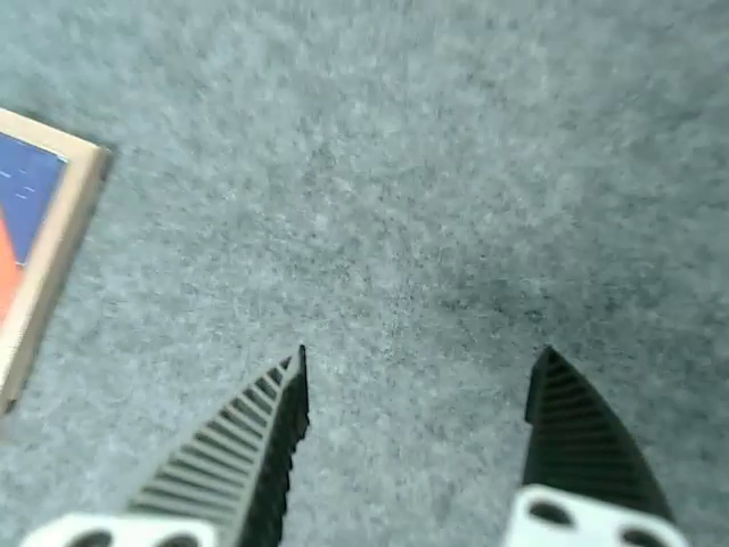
I want to know how far the wood-framed board at (47, 245) is from the camera. In mm, please. -> 192 mm
Work out how far the spot at pixel (23, 40) is from the camera's viewpoint. In mm, please. -> 207 mm
Distance of the wood-framed board at (47, 245) relative to the spot at pixel (474, 296), in mm? -> 156 mm
In three-dimensional space, how far apart are the spot at pixel (295, 133) and the spot at pixel (96, 74), in mm? -> 84 mm
how far away is the spot at pixel (440, 122) from the camera in this shot
In mm, please. -> 181 mm
Estimate depth: the spot at pixel (96, 74). In mm, please. -> 202 mm
Is the separation between the spot at pixel (681, 409) and the camera under 70 mm? -> nope
